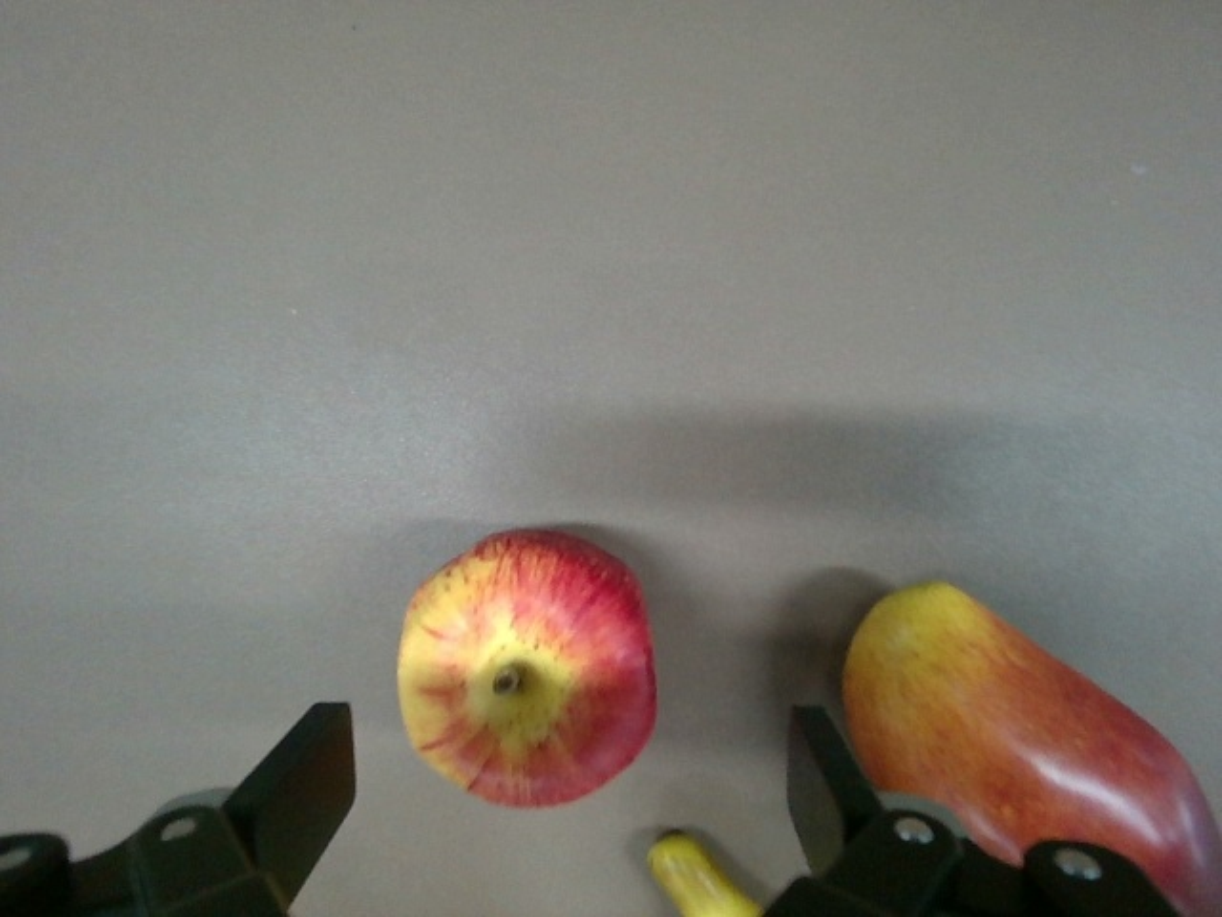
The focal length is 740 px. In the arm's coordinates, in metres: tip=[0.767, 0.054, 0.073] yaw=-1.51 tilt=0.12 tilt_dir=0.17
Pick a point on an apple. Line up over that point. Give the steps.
Apple: pixel (527, 688)
Going straight down, the gripper lands at: (575, 724)
Gap right in the picture ≈ -0.011 m
Gap up in the picture ≈ 0.009 m
Picture right, in the arm's axes = (cos(yaw), sin(yaw)) = (cos(-1.51), sin(-1.51)) = (0.061, -0.998)
Picture up, in the arm's axes = (-sin(yaw), cos(yaw)) = (0.998, 0.061)
Move = gap right · picture right + gap up · picture up = -0.011 · (0.061, -0.998) + 0.009 · (0.998, 0.061) = (0.008, 0.012) m
New position = tip + move = (0.767, 0.054) + (0.008, 0.012) = (0.775, 0.066) m
Distance to move = √(0.008² + 0.012²) = 0.014 m
Already lined up (within 0.02 m)? 0.014 < 0.02, so yes
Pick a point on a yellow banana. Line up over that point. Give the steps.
Yellow banana: pixel (684, 870)
Going straight down, the gripper lands at: (575, 724)
Gap right in the picture ≈ 0.029 m
Gap up in the picture ≈ -0.062 m
Picture right, in the arm's axes = (cos(yaw), sin(yaw)) = (cos(-1.51), sin(-1.51)) = (0.061, -0.998)
Picture up, in the arm's axes = (-sin(yaw), cos(yaw)) = (0.998, 0.061)
Move = gap right · picture right + gap up · picture up = 0.029 · (0.061, -0.998) + (-0.062) · (0.998, 0.061) = (-0.060, -0.033) m
New position = tip + move = (0.767, 0.054) + (-0.060, -0.033) = (0.707, 0.021) m
Distance to move = √((-0.060)² + (-0.033)²) = 0.068 m
Already lined up (within 0.02 m)? 0.068 ≥ 0.02, so no
